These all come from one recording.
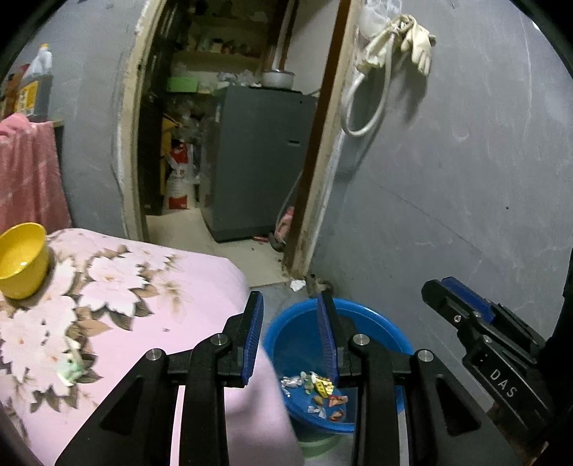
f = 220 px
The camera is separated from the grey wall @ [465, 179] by 42.9 cm.
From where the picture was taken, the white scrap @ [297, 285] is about 100.5 cm away.
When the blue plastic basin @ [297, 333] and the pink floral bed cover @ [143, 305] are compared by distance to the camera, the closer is the pink floral bed cover.
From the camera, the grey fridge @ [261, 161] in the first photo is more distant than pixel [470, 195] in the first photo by 61.9 cm.
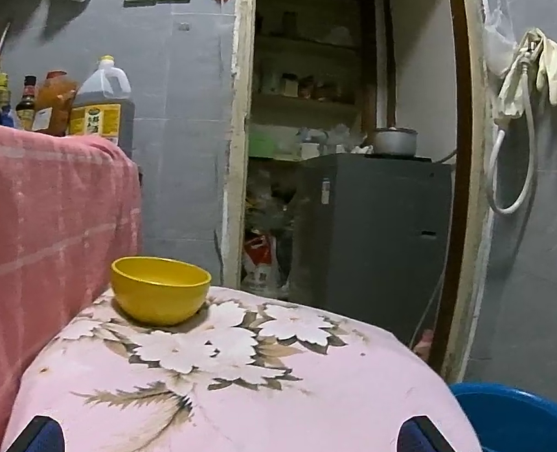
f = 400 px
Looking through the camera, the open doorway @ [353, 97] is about 223.1 cm away.
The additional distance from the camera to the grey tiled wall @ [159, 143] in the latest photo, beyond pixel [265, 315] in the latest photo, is 37.0 cm.
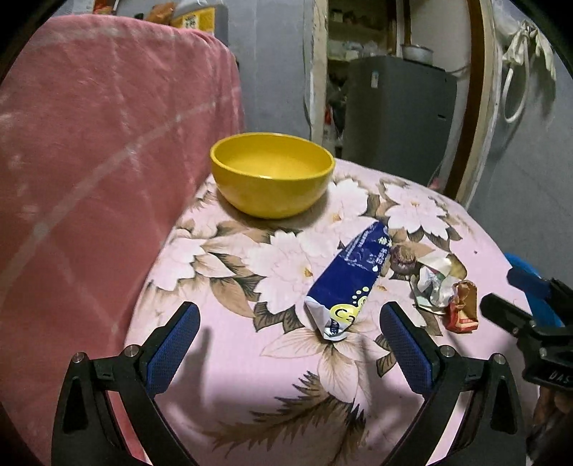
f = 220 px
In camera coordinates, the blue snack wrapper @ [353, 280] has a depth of 17.3 cm.
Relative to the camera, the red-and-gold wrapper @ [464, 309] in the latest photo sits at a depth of 13.9 cm.
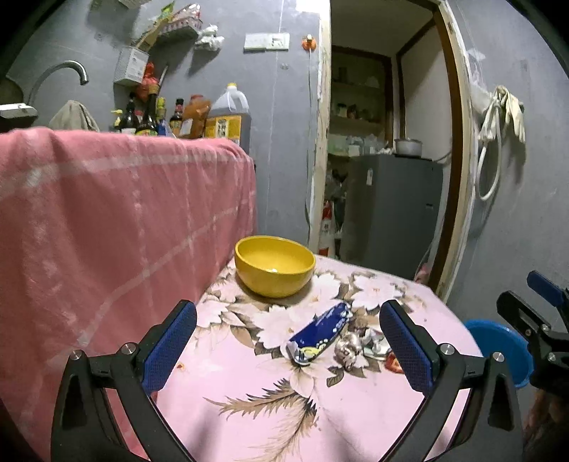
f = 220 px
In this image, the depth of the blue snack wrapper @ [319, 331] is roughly 27.4 cm.
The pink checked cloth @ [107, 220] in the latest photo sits 12.0 cm from the camera.
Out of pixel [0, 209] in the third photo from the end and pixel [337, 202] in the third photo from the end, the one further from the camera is pixel [337, 202] in the third photo from the end.
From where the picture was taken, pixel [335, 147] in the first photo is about 75.3 cm away.
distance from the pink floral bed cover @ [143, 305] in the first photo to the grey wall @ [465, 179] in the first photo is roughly 72.7 cm
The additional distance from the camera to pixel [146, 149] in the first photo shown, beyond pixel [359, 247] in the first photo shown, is 23.7 cm.
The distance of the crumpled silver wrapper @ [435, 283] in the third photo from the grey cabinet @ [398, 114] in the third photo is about 100.9 cm.
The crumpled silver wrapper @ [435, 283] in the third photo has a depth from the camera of 16.3 cm.
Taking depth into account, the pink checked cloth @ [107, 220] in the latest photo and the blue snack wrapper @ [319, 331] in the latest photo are 27.1 cm apart.
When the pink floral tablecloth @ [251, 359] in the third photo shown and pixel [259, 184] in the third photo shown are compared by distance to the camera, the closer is the pink floral tablecloth @ [251, 359] in the third photo shown.
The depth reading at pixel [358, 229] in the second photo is 137.1 cm.
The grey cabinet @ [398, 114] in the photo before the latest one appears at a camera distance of 83.2 cm.
